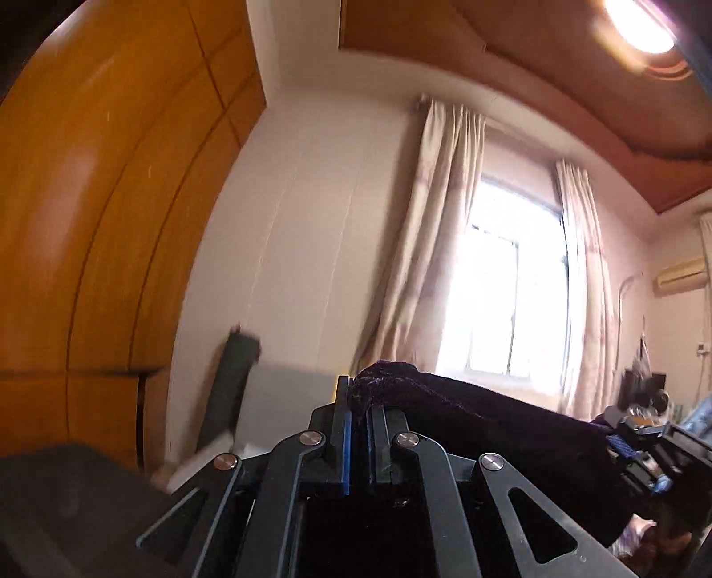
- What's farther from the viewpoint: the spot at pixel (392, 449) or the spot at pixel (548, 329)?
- the spot at pixel (548, 329)
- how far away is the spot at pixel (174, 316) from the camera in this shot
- approximately 120 cm
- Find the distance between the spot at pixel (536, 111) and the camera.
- approximately 125 cm
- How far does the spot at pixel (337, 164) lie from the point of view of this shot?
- approximately 149 cm
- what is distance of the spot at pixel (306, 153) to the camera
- approximately 149 cm
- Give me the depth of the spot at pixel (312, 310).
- approximately 137 cm
